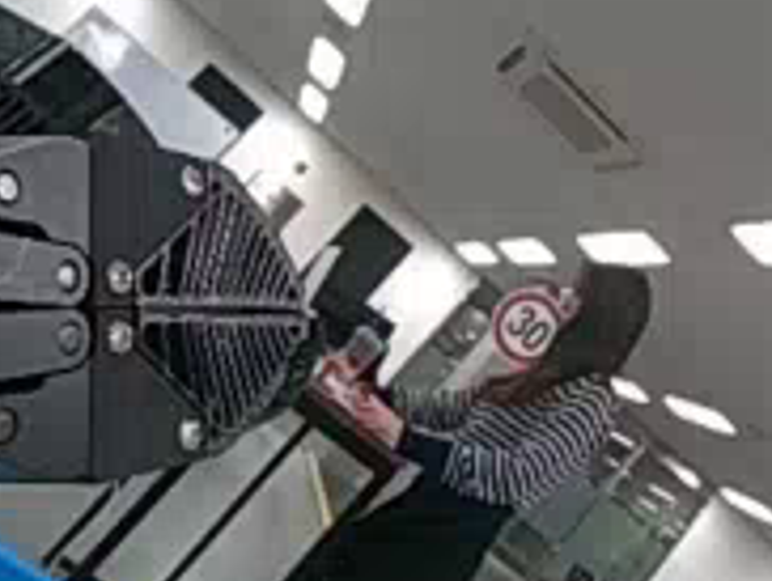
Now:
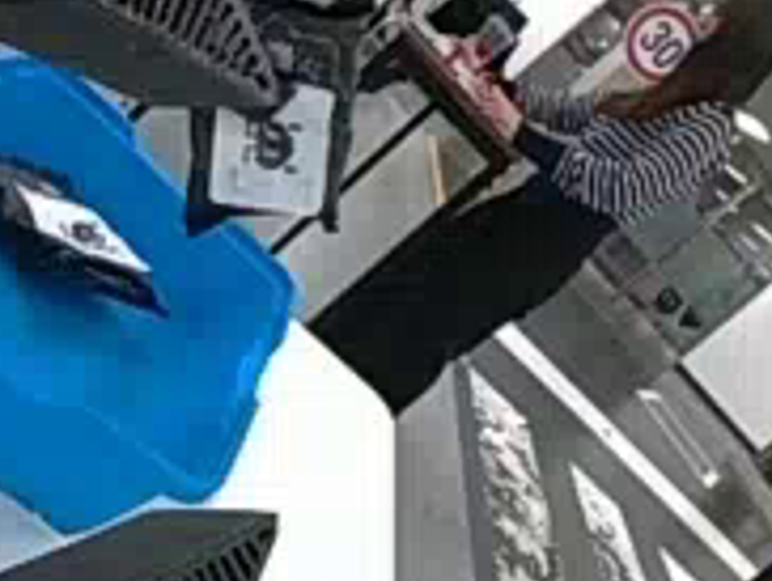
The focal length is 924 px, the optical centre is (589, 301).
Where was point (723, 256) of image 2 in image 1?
[625, 523]
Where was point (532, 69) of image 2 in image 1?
[405, 373]
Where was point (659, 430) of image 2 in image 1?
out of view
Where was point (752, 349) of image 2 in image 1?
out of view
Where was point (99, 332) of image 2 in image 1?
out of view
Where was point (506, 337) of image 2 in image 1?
out of view
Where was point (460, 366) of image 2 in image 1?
out of view
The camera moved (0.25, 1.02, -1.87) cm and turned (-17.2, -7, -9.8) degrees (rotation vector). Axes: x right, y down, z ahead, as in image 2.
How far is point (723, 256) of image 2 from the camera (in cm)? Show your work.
Same point in image 1: (625, 523)
Lens distortion: small
Corrected for the turn = (625, 523) rotated by (17.2, 7, 9.8) degrees = (723, 256)
Shift in x = 723 - 723 = 0 px, too small to triangulate
Estimated depth ~ 637.6 cm
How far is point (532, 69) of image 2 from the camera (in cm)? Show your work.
Same point in image 1: (405, 373)
Lens distortion: small
Corrected for the turn = (405, 373) rotated by (17.2, 7, 9.8) degrees = (532, 71)
Shift in y = 71 - 69 = 2 px, too small to triangulate
Estimated depth ~ 639.1 cm
